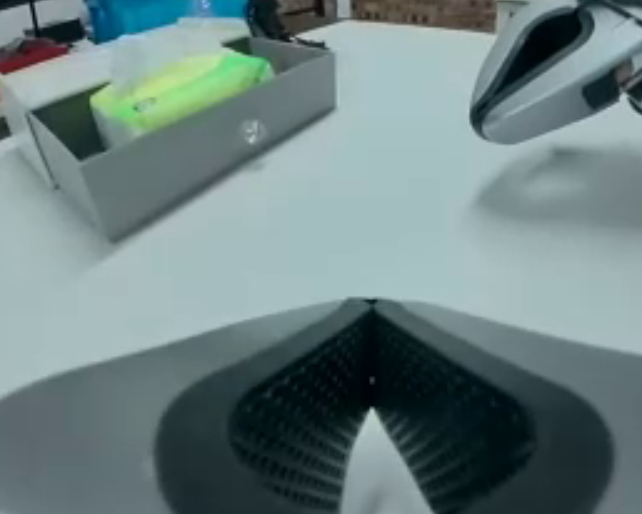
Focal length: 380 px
Of pixel (303,126) and the pack at (176,88), the camera is closer to the pack at (176,88).
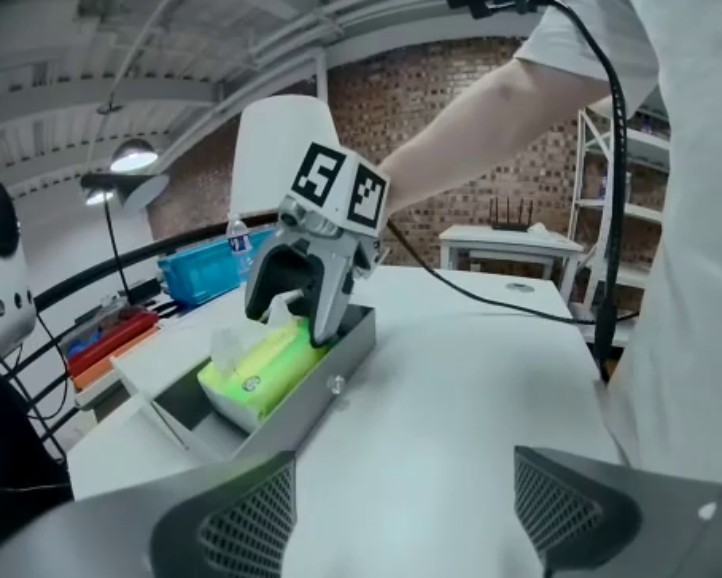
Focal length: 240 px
Of the container at (326,376) and pixel (504,287), the camera is closer to the container at (326,376).
